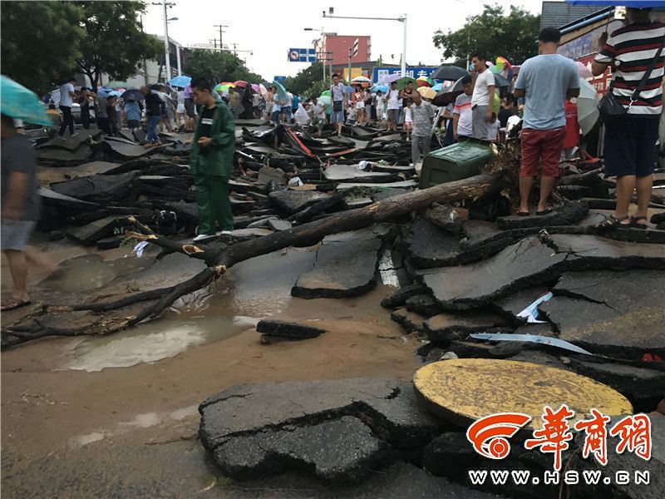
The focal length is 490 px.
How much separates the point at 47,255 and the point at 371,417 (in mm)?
6323

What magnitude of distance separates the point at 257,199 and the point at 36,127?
9678mm

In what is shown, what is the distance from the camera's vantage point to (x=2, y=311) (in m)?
4.87

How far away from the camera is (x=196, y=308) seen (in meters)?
4.96

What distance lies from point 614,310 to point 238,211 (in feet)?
21.4

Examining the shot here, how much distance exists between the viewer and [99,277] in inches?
244

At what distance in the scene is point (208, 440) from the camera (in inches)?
99.0

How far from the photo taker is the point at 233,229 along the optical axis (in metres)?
6.74

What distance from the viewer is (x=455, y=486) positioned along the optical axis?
2330 millimetres

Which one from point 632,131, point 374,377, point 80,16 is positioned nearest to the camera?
point 374,377

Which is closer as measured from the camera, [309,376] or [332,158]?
[309,376]

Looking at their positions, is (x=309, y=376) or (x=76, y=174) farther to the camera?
(x=76, y=174)

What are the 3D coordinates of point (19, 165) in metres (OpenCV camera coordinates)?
(-2.32, -0.62, 3.61)

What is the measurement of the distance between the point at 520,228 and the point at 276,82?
1315cm

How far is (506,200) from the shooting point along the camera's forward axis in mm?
5711

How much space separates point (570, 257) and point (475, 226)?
1.52m

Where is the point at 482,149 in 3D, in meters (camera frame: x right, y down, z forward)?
(1.93, -1.29, 6.27)

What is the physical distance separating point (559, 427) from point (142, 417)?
2316 millimetres

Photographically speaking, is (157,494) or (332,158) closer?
(157,494)

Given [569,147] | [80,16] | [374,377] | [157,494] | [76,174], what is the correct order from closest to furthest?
[157,494] → [374,377] → [569,147] → [76,174] → [80,16]

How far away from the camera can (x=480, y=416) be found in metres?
2.30

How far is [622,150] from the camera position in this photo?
3984 mm

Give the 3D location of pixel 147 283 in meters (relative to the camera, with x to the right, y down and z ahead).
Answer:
(-2.15, 0.39, 5.67)
